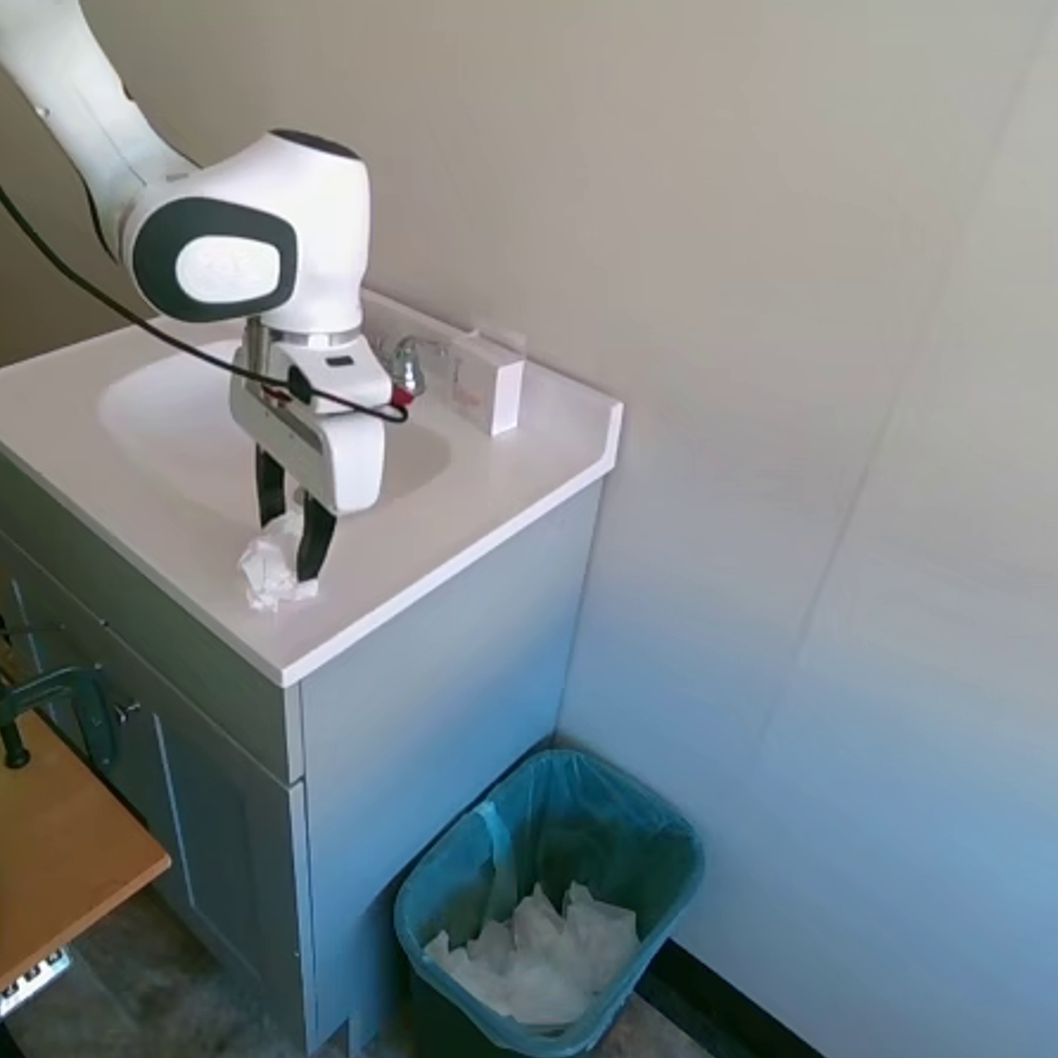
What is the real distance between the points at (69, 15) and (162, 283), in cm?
17.7
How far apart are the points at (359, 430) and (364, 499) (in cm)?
5.5
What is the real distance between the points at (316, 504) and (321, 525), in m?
0.025
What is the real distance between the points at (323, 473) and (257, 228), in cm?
18.4
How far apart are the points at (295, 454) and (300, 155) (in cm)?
22.4
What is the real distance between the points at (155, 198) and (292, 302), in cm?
11.6
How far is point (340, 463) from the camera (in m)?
0.678
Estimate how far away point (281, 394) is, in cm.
72.0
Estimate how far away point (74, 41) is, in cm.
61.7
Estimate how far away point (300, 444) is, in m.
0.726
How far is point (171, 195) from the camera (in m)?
0.606
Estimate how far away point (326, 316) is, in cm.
68.2
